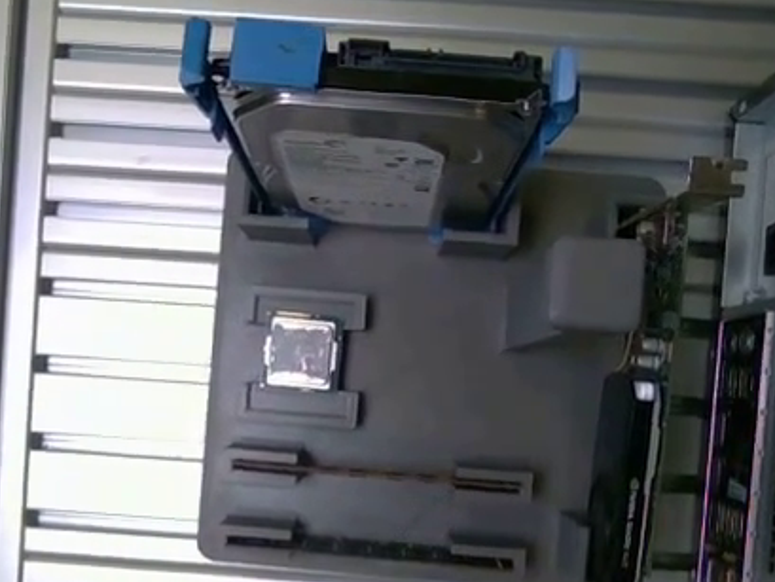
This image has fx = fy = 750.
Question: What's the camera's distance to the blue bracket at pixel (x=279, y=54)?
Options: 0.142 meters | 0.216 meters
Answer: 0.216 meters

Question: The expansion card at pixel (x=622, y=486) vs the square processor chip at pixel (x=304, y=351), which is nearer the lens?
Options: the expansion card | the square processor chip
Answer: the expansion card

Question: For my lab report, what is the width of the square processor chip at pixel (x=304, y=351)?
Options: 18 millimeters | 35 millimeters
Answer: 35 millimeters

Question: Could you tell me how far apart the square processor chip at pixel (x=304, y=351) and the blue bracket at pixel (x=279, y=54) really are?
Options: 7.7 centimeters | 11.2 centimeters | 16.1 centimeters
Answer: 16.1 centimeters

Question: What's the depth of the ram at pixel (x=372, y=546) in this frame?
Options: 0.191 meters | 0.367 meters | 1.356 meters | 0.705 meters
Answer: 0.367 meters

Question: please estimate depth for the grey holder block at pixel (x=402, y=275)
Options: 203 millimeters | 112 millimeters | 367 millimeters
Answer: 367 millimeters

